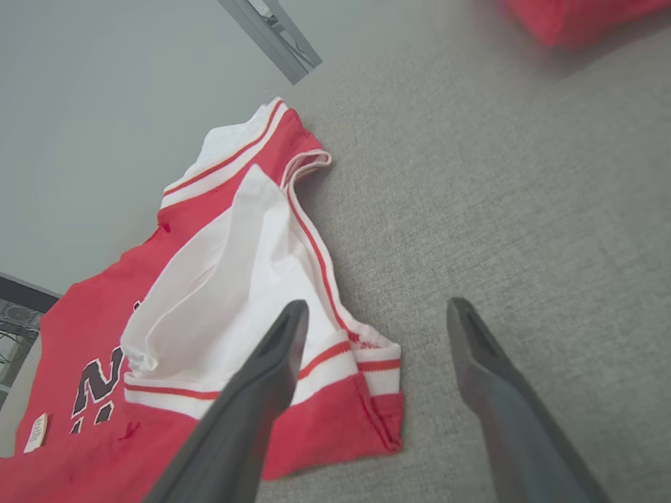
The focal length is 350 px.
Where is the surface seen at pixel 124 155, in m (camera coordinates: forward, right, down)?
(0.792, -0.441, -0.201)

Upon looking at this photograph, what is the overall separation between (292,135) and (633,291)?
0.721ft

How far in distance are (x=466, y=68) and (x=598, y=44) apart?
0.208ft

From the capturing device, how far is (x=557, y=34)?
13.3 centimetres

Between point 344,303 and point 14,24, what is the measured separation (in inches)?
31.73

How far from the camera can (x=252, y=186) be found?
18.7cm

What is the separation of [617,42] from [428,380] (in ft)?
0.505

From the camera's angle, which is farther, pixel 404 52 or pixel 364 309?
pixel 404 52

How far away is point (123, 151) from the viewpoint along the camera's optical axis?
0.787 meters

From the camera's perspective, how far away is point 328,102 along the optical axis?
278 mm

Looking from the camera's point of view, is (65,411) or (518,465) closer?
(518,465)

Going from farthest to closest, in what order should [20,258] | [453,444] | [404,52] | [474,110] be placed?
1. [20,258]
2. [404,52]
3. [474,110]
4. [453,444]

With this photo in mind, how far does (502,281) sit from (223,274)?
0.127 metres

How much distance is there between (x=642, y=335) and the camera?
81 millimetres

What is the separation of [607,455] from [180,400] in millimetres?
176

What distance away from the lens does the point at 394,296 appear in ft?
0.462

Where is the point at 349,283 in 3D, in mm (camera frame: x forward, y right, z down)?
(161, 7, 15)

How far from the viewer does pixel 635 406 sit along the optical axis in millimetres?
75

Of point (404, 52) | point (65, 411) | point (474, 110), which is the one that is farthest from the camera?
point (65, 411)

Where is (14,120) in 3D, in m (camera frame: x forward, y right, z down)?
(0.728, -0.615, -0.251)

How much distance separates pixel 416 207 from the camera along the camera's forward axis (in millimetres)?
156

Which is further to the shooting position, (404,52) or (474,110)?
(404,52)

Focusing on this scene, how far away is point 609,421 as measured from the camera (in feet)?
0.253
